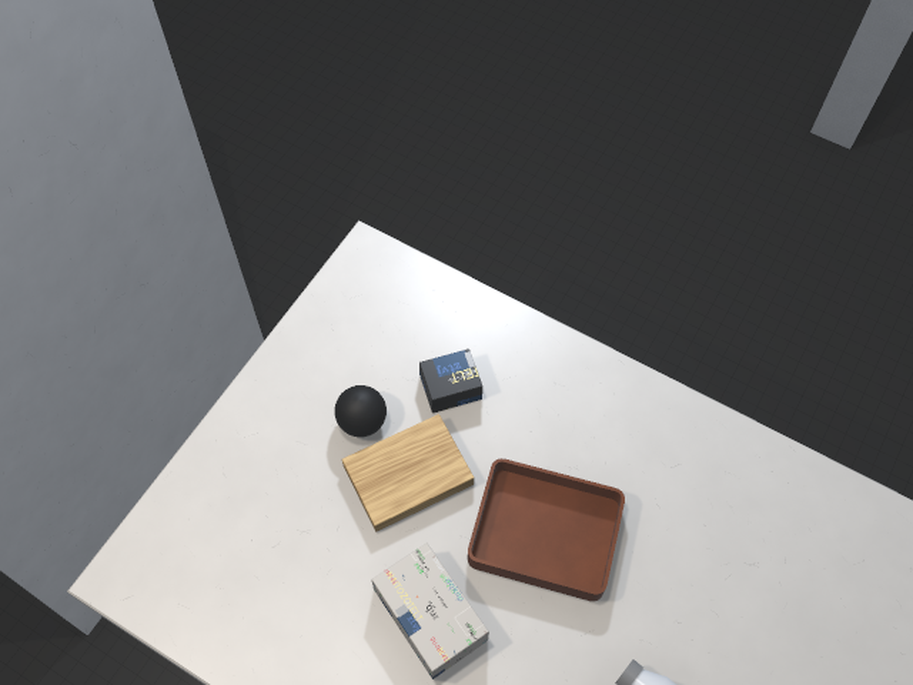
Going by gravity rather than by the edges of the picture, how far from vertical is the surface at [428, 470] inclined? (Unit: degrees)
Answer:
about 90 degrees
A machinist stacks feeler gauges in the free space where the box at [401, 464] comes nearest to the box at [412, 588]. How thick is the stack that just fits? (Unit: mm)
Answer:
about 47 millimetres
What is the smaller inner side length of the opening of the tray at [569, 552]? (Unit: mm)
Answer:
about 112 millimetres
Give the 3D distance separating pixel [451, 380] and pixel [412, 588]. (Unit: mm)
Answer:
about 242 millimetres
